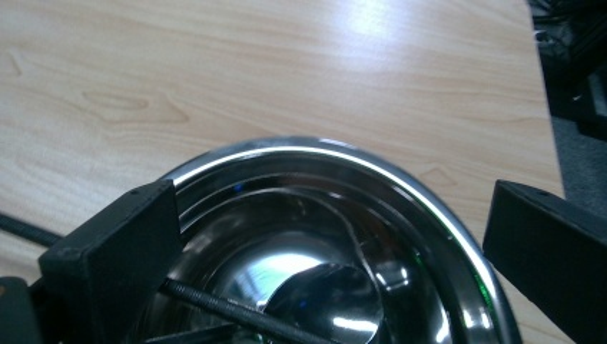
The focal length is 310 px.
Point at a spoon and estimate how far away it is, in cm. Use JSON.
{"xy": [329, 301], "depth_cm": 12.1}
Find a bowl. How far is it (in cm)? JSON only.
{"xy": [287, 152], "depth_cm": 11.6}
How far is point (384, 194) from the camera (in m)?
0.120
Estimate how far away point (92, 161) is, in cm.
15.7
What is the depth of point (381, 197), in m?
0.121
